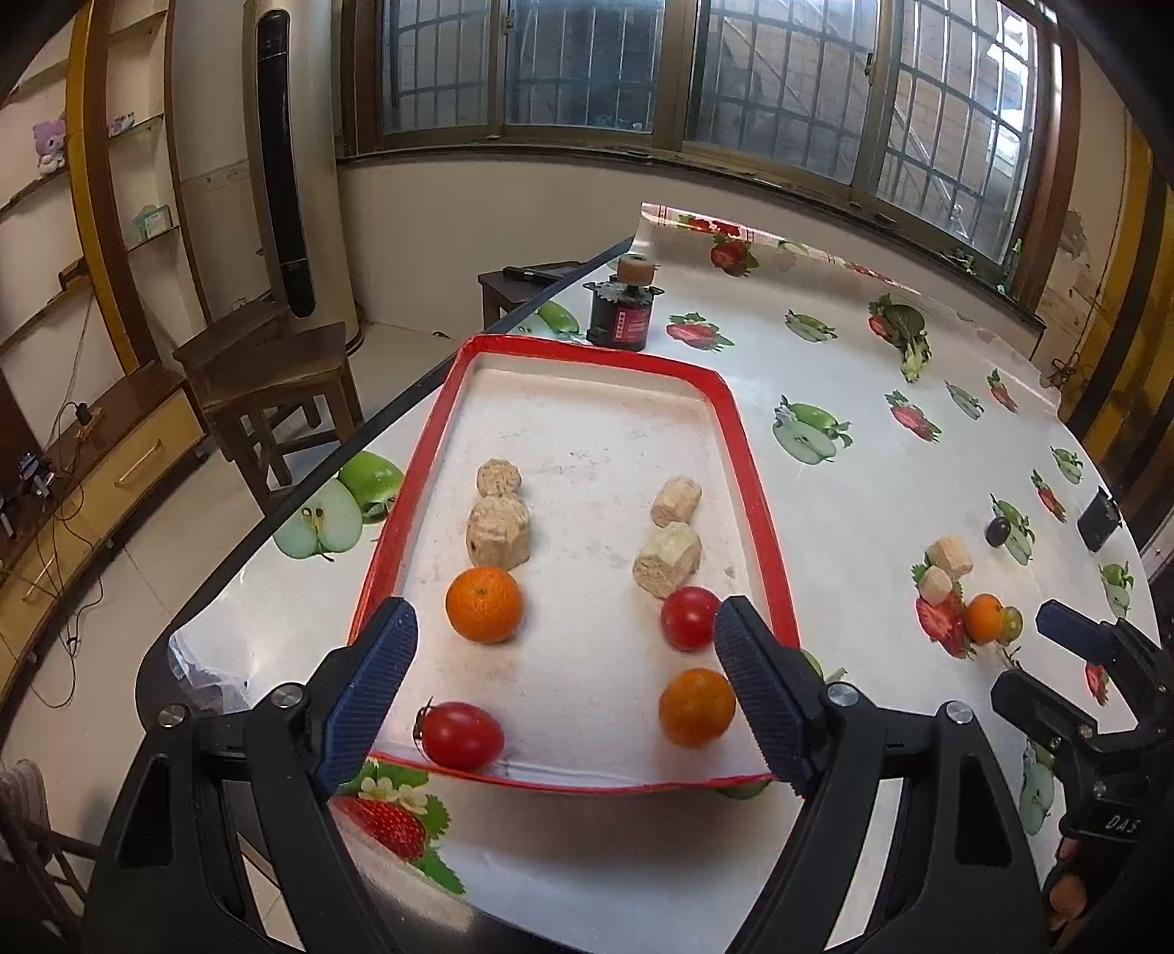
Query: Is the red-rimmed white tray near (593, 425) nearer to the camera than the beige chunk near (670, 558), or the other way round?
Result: Pretty sure it's the beige chunk.
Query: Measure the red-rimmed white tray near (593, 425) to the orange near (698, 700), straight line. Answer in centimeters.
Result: That's roughly 20 cm.
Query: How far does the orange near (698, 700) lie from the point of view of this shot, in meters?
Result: 0.17 m or so.
